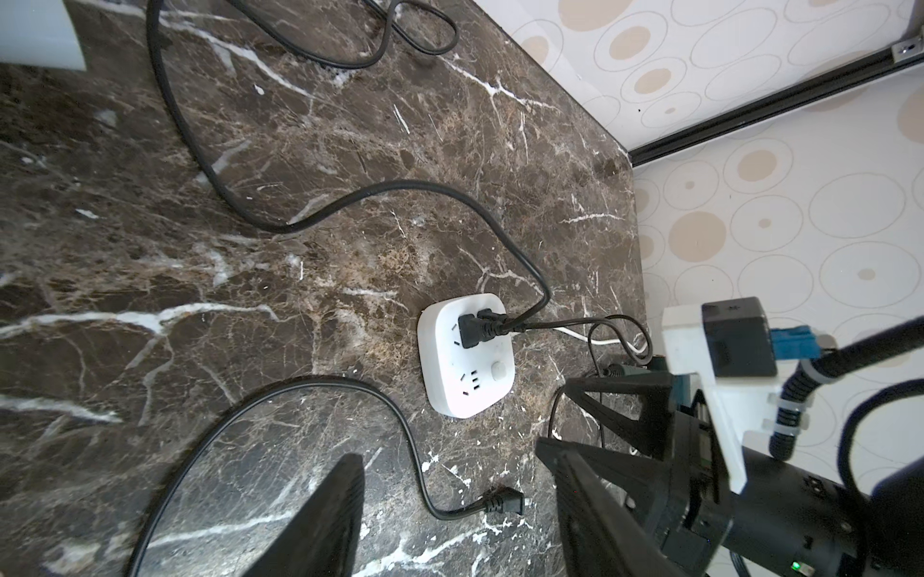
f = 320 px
Query: How far are the tips of the gripper jaws from the plug at (505,501), in mm?
Result: 273
Query: How much space is there between your fingertips and the white socket block at (467,375), in mm?
Result: 192
